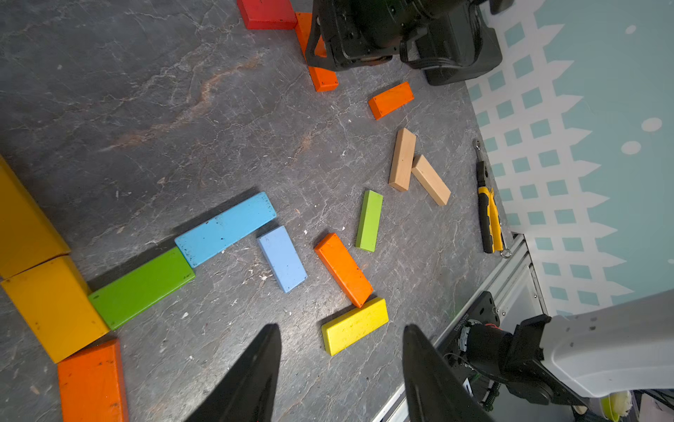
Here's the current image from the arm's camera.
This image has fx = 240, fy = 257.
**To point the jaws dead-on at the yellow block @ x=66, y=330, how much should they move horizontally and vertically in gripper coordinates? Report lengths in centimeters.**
Go 18.5 cm to the left and 5.5 cm down.

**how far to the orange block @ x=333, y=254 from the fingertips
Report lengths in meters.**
The orange block @ x=333, y=254 is 0.182 m away.

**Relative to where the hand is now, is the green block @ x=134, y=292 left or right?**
left

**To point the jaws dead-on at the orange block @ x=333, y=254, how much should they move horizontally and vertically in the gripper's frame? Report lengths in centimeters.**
In the tool frame, pointing the fingers straight at the orange block @ x=333, y=254 calls for a shift of 0.7 cm to the left and 8.5 cm down.

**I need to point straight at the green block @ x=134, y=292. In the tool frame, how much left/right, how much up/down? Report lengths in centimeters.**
Aligning the claw with the green block @ x=134, y=292 in the gripper frame takes 15.7 cm to the left and 4.9 cm down.

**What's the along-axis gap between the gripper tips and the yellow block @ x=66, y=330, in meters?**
Looks like 0.044 m.

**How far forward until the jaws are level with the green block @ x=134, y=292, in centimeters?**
Something like 7.0 cm.

